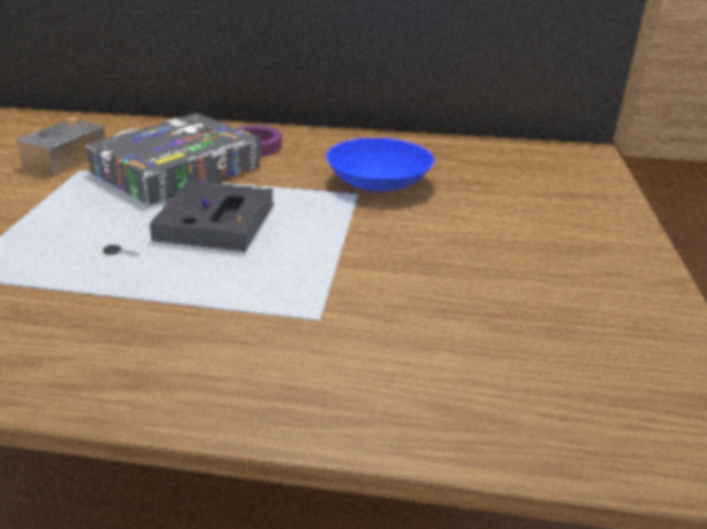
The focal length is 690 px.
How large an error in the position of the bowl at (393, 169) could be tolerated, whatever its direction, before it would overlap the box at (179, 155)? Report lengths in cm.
12.6 centimetres
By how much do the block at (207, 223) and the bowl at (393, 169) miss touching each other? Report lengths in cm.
11.2 centimetres
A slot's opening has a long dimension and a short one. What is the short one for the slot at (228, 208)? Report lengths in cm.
3.2 centimetres
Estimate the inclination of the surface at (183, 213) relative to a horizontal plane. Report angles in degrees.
3 deg
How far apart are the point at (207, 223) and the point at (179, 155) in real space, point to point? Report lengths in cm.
21.1 centimetres
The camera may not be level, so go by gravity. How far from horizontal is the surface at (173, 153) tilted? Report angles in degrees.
1 deg
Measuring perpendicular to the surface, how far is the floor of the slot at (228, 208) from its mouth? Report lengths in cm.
2.2 centimetres
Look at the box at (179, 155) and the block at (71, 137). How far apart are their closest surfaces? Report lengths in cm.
4.8 centimetres
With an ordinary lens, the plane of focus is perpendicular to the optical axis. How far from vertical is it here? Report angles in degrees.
31 deg
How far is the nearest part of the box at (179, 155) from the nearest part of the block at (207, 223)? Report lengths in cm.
1.6 centimetres
